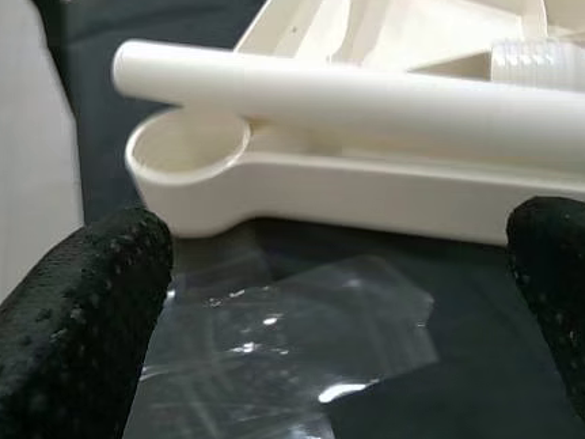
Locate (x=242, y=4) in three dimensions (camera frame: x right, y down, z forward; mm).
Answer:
(-36, -154, 387)

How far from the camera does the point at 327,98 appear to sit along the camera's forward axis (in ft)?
0.681

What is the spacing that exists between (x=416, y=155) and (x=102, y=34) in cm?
25.9

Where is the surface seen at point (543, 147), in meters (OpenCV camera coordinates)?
(0.088, -0.025, 0.189)

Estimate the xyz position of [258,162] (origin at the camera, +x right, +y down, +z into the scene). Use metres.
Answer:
(-0.013, -0.022, 0.211)

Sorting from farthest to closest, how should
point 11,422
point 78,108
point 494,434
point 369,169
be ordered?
point 78,108 > point 369,169 > point 494,434 > point 11,422

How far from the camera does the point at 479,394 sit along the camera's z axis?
6.92 inches

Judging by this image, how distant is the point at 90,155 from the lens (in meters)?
0.276

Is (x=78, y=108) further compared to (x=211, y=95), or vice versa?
(x=78, y=108)

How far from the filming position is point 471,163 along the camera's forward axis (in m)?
0.206

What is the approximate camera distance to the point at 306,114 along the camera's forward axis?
214 millimetres

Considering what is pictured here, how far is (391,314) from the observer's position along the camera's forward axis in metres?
0.199

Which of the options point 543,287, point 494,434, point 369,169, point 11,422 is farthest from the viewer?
point 369,169

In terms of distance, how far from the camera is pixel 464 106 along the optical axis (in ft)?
0.633

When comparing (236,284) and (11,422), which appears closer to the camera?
(11,422)

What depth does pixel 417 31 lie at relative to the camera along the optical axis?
328 mm

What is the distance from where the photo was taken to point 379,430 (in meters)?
0.171

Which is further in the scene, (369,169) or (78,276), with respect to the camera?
(369,169)

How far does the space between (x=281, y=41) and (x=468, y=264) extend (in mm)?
180

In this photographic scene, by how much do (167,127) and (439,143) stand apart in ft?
0.379

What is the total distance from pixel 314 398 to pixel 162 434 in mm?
48

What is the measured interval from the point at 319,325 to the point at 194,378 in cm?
4.6

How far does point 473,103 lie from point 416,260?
0.207ft
